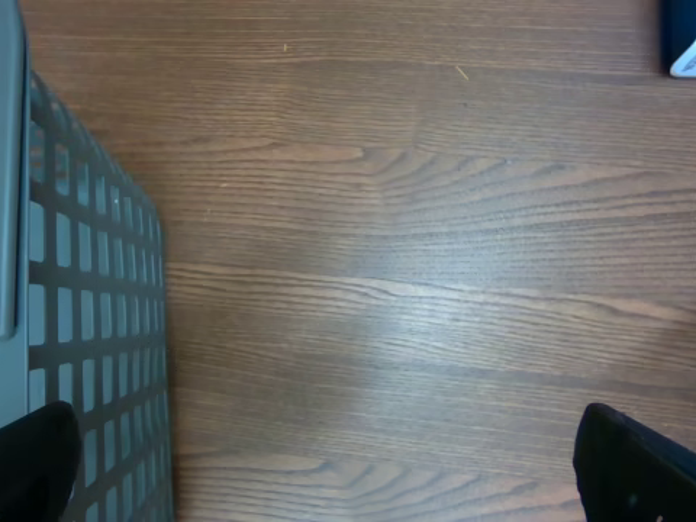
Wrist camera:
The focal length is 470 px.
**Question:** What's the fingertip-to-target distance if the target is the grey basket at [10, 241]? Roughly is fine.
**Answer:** 0.14 m

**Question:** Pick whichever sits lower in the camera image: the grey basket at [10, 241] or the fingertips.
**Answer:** the fingertips

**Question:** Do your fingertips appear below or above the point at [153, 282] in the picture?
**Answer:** below

